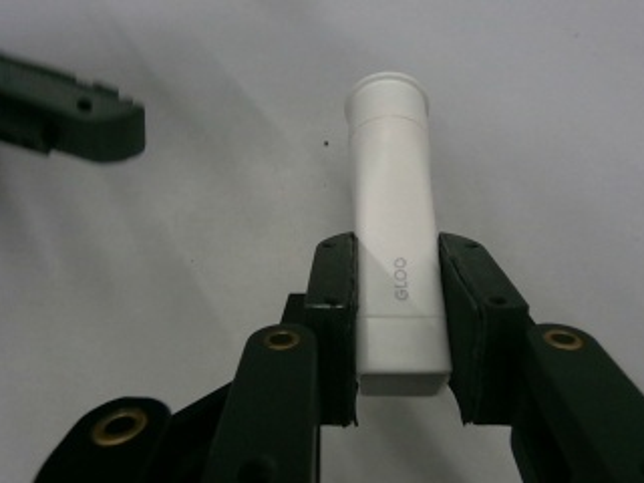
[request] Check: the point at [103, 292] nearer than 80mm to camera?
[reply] No
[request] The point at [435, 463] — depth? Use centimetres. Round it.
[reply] 11
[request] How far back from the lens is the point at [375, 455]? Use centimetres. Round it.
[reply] 12
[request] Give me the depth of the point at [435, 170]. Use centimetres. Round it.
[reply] 16
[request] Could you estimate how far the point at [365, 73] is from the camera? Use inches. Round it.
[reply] 8
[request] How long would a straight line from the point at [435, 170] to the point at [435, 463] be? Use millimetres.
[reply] 101
